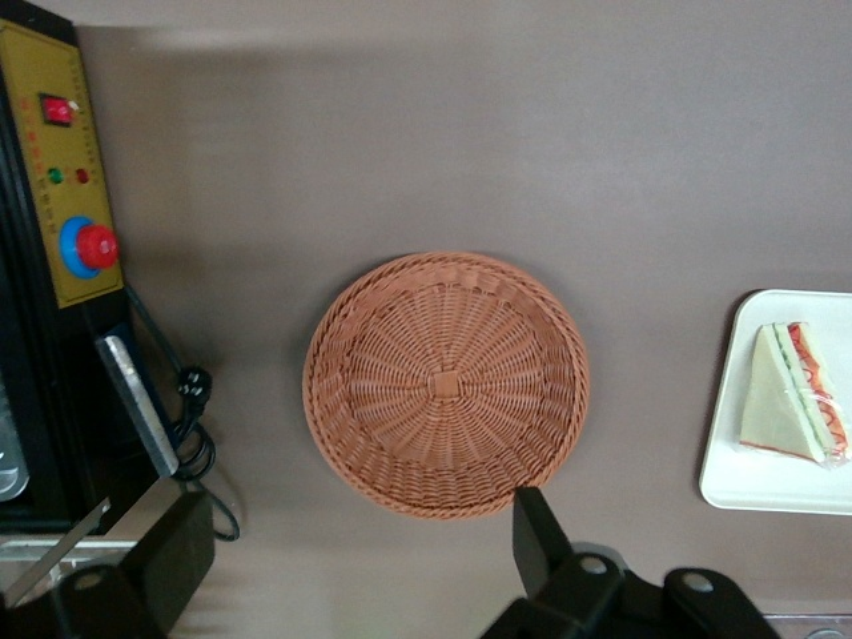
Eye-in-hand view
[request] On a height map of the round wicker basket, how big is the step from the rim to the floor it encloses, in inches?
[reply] 1.7
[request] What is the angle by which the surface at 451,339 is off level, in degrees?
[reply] 0
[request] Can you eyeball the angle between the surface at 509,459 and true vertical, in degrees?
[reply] 51
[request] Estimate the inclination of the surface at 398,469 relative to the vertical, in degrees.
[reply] 44
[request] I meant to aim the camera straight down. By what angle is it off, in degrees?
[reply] 14
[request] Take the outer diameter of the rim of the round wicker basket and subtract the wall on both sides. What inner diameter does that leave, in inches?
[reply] 10.9
